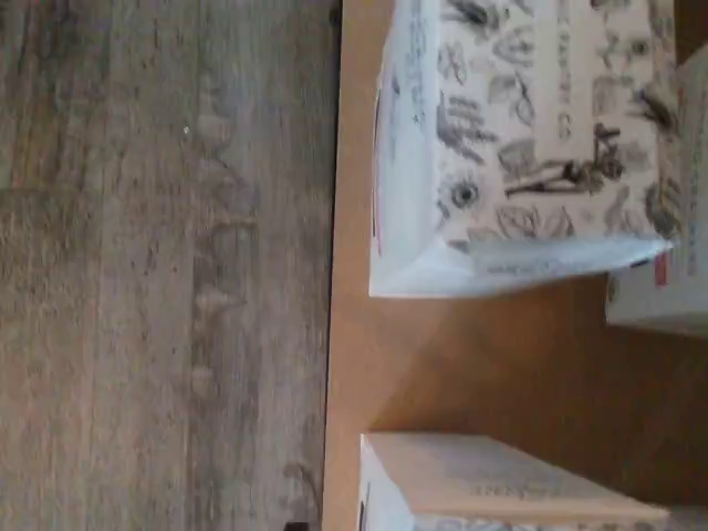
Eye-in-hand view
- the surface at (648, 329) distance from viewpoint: 355 millimeters
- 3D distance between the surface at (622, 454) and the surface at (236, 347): 227 millimeters
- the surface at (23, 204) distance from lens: 404 millimeters
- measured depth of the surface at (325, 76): 433 millimeters
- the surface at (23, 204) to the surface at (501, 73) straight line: 334 millimeters
